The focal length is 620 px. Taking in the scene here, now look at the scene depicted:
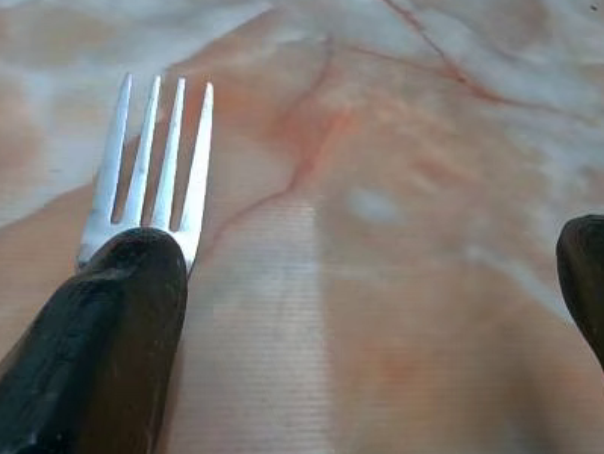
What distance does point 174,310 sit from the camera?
0.312 feet

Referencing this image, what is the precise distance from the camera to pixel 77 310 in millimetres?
71

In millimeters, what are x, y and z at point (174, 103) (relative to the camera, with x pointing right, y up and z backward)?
(-34, 33, -160)

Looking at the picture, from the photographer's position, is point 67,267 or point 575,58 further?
point 575,58

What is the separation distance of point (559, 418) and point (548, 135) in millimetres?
95

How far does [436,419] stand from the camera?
0.376ft

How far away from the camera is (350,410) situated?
0.369ft

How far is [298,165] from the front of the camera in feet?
0.50

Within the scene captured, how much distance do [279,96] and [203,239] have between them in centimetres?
5.8

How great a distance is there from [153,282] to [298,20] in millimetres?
143

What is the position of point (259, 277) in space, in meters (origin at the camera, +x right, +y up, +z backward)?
(-0.009, -0.011, -0.129)

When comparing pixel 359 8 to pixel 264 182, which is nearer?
pixel 264 182

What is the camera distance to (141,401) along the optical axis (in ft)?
0.25

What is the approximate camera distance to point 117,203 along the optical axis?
0.439 ft

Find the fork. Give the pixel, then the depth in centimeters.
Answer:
(140,186), 13.8 centimeters

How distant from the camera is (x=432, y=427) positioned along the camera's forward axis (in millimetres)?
113

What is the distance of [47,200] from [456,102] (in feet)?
0.40

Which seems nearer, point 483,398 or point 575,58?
point 483,398
